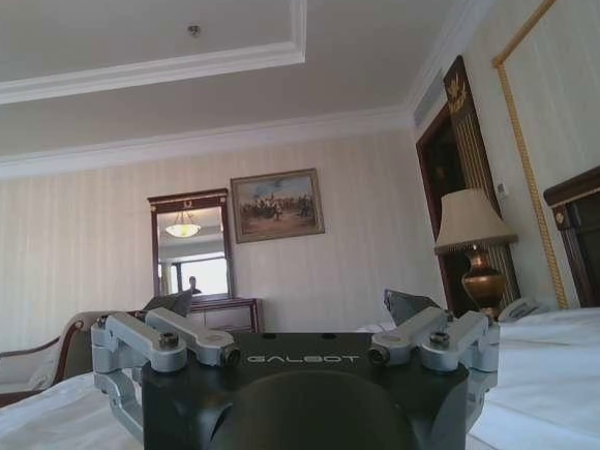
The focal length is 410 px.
**Question:** At what distance from the camera does the lamp appear?
(1) 0.44 meters
(2) 0.96 meters
(3) 2.08 meters
**Answer:** (3) 2.08 meters

**Question:** At what distance from the camera does the painting appear?
(1) 3.67 meters
(2) 16.86 meters
(3) 7.86 meters
**Answer:** (1) 3.67 meters

**Question:** how wide would u say the painting is
(1) 2.06 meters
(2) 0.79 meters
(3) 1.28 meters
**Answer:** (2) 0.79 meters

